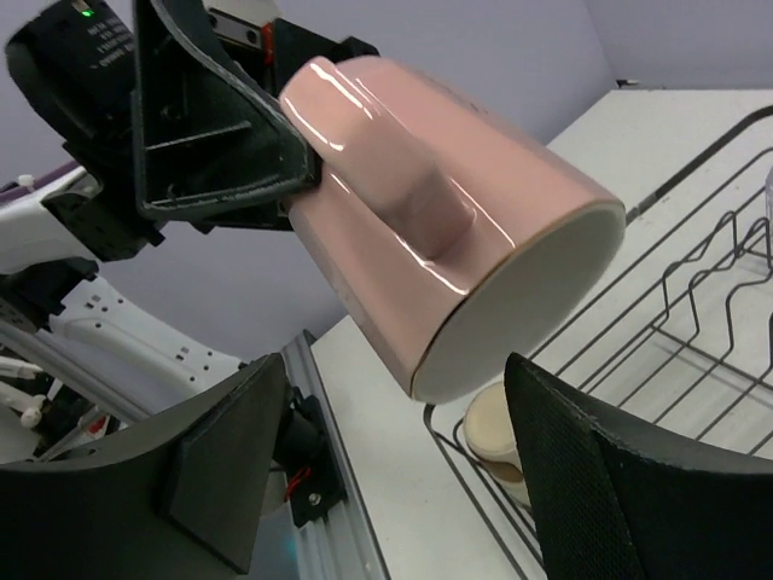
The side-to-side move that centers the gripper on the beige cup is 1.2 cm to the right.
The along-axis distance from the fingertips to the beige cup works out to 0.5 cm.
